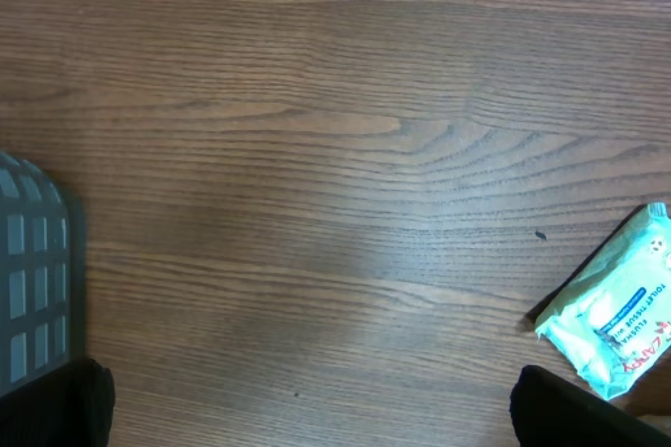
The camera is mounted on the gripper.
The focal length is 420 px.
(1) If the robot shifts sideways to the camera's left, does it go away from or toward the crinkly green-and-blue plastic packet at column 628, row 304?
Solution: Away from
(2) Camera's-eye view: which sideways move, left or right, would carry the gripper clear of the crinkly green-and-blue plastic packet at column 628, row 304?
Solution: Left
